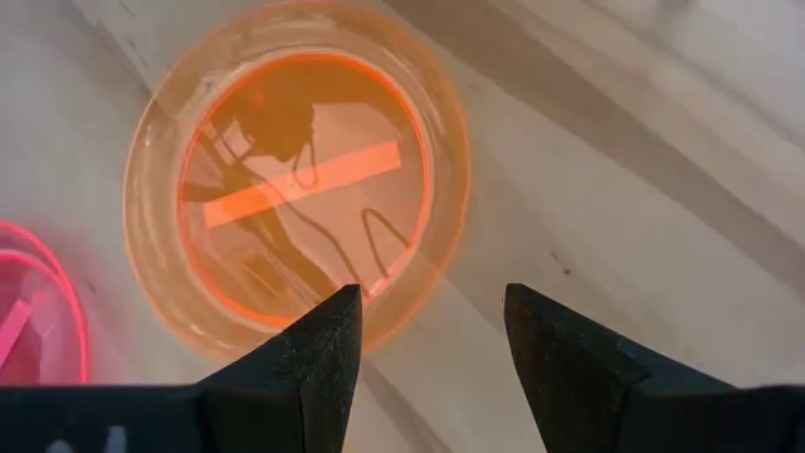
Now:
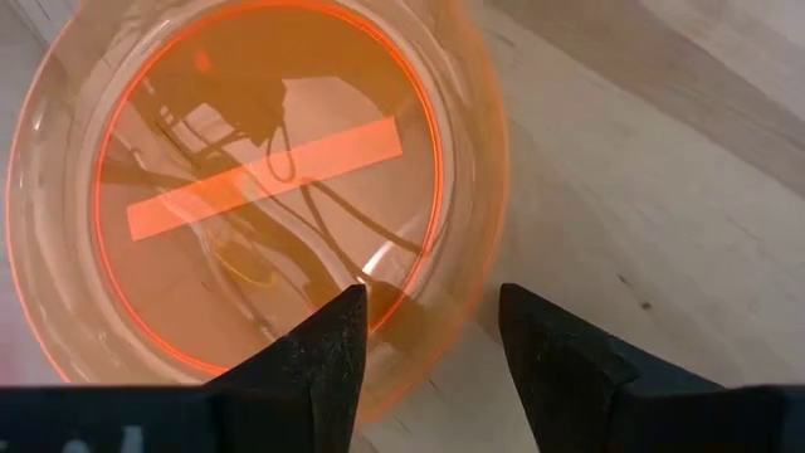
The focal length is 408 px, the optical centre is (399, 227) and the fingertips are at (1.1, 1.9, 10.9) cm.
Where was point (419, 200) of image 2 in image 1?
[410, 200]
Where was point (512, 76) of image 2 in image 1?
[475, 111]
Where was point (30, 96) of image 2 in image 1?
[141, 125]
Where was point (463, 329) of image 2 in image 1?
[441, 286]
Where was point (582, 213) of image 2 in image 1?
[523, 208]
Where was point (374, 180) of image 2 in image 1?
[378, 187]
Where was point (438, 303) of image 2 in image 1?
[422, 271]
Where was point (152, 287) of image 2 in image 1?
[217, 262]
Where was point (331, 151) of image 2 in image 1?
[348, 165]
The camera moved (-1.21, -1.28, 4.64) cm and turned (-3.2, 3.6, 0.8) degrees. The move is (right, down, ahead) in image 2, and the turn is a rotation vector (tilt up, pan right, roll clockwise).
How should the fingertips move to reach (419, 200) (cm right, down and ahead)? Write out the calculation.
Same point in image 1: (410, 200)
Lens distortion: small
With the camera's turn undone = (410, 200) rotated by (3.2, -3.6, -0.8) degrees = (384, 177)
Parallax in x = 384 - 419 = -35 px
Pixels from centre = 384 - 399 = -15 px
Depth = (focal length · move right - pixels from centre · move ahead) / parallax = (408 · (-1.21) - (-15) · 4.64) / (-35) = (-493.68 - (-69.6)) / (-35) = -424.08 / (-35) = 12.1 cm
Right of the camera = (x - centre x) · depth / focal length = (419 - 399) · 12.1 / 408 = 0.6 cm
Down from the camera = (y - centre y) · depth / focal length = (200 - 227) · 12.1 / 408 = -0.8 cm
From the fingertips = (right, down, depth) - fingertips = (0.6, -0.8, 12.1) - (1.1, 1.9, 10.9) = (-0.5, -2.7, 1.2) cm
Between the fingers? no
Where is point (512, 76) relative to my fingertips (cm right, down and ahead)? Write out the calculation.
Same point in image 1: (475, 111)
Lens distortion: small
With the camera's turn undone = (475, 111) rotated by (3.2, -3.6, -0.8) degrees = (448, 86)
Parallax in x = 448 - 512 = -64 px
Pixels from centre = 448 - 399 = 49 px
Depth = (focal length · move right - pixels from centre · move ahead) / parallax = (408 · (-1.21) - 49 · 4.64) / (-64) = (-493.68 - 227.36) / (-64) = -721.04 / (-64) = 11.3 cm
Right of the camera = (x - centre x) · depth / focal length = (512 - 399) · 11.3 / 408 = 3.1 cm
Down from the camera = (y - centre y) · depth / focal length = (76 - 227) · 11.3 / 408 = -4.2 cm
From the fingertips = (right, down, depth) - fingertips = (3.1, -4.2, 11.3) - (1.1, 1.9, 10.9) = (2.0, -6.1, 0.4) cm
Between the fingers? no
